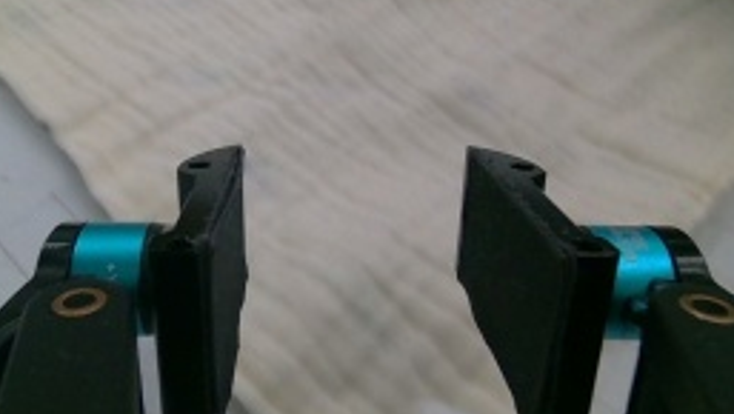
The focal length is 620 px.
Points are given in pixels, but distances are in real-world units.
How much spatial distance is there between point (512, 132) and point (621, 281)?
0.142 metres

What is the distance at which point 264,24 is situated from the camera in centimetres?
23.4

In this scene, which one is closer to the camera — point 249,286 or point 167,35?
point 249,286

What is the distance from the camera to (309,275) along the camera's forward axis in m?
0.170

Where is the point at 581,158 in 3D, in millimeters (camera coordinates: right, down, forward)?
(70, -16, 214)

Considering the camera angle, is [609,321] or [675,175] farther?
[675,175]

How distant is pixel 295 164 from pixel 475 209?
4.00 inches

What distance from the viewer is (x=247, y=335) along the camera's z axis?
0.515ft

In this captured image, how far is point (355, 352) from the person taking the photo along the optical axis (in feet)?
0.522

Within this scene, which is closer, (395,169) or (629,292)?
(629,292)

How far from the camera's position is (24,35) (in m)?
0.211

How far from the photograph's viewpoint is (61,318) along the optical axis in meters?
0.063

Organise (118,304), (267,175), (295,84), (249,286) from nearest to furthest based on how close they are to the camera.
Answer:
(118,304), (249,286), (267,175), (295,84)

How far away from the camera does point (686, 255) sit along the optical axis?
83mm

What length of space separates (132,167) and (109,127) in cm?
2.0

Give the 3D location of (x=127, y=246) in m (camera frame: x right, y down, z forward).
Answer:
(-0.031, 0.005, 0.076)

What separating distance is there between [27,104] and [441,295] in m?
0.145

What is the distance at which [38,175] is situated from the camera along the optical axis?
6.89 inches

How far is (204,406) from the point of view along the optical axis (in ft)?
0.250

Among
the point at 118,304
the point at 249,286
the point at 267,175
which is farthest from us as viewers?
the point at 267,175

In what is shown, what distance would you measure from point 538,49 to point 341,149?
99mm

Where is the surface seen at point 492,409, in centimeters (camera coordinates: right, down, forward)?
(2.9, 4.9, 15.7)

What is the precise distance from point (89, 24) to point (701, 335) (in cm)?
22.1
